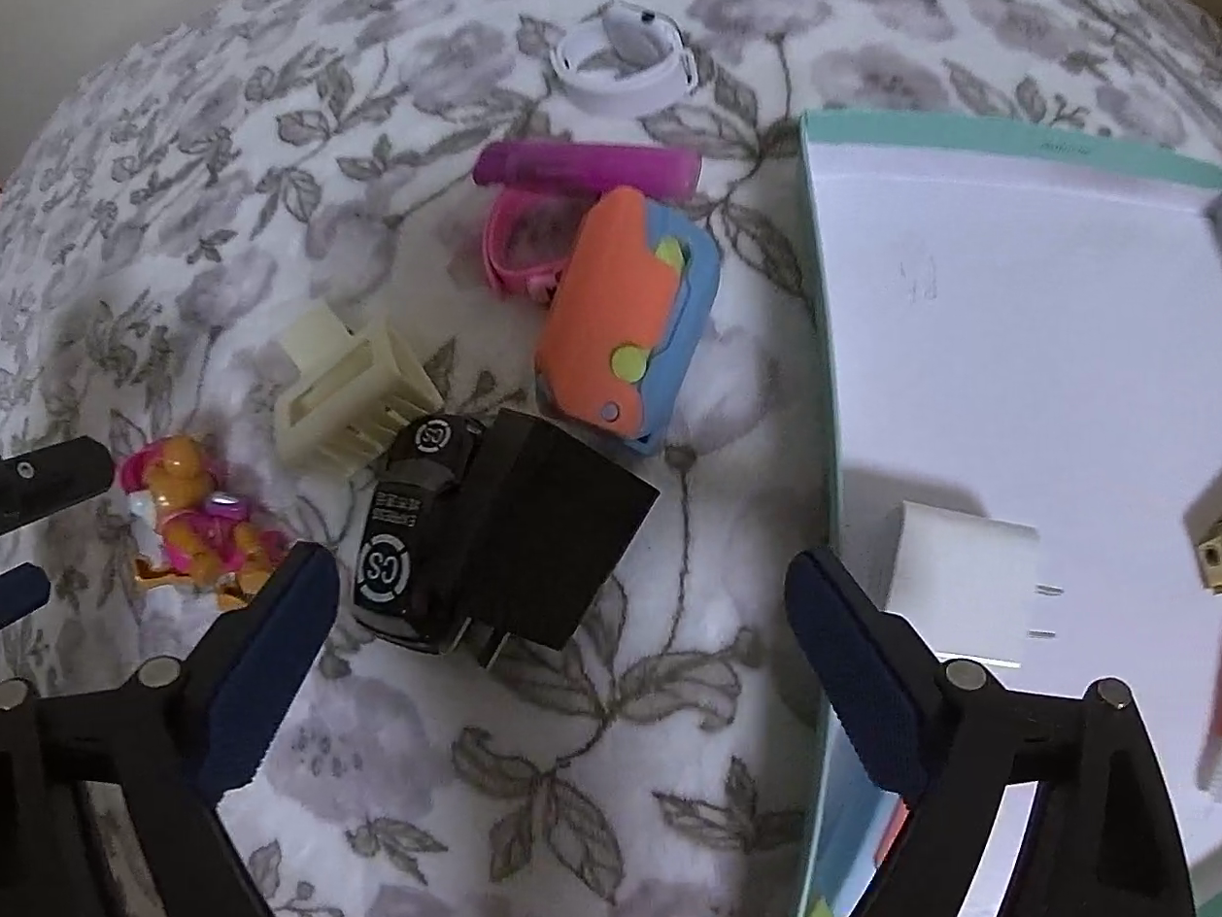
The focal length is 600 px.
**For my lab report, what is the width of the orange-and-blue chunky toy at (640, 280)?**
4.4 centimeters

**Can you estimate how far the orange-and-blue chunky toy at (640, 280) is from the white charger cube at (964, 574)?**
11.7 centimeters

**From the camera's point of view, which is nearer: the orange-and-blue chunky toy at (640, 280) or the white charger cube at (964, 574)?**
the white charger cube

